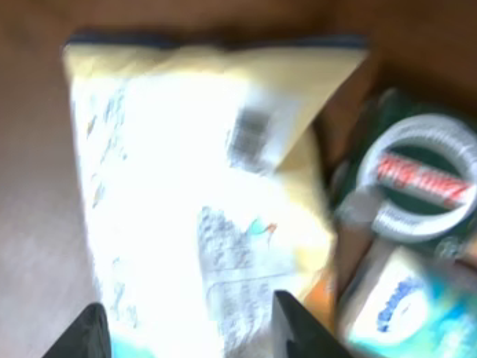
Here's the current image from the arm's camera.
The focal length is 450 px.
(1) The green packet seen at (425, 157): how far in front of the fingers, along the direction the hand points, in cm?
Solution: About 11.5 centimeters.
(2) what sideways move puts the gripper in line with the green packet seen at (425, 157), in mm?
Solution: Right by 113 millimeters.
